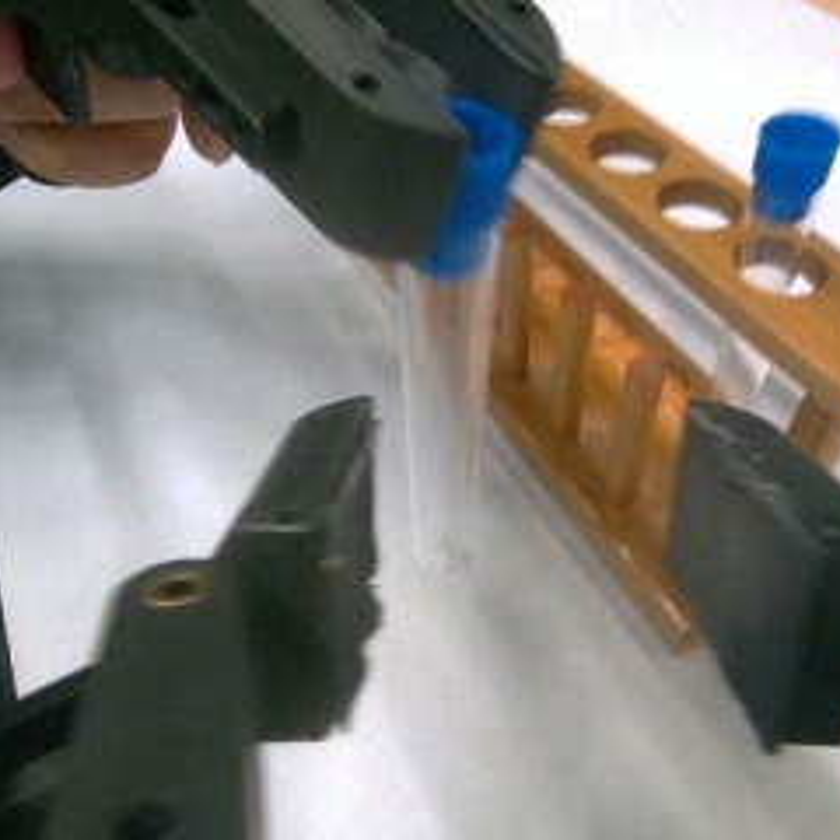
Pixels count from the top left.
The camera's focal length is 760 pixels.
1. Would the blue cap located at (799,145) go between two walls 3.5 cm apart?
Yes
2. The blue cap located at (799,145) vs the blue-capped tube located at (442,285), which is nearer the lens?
The blue-capped tube is the nearer one.
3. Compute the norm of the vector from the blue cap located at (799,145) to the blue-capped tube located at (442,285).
Just about 100 mm.
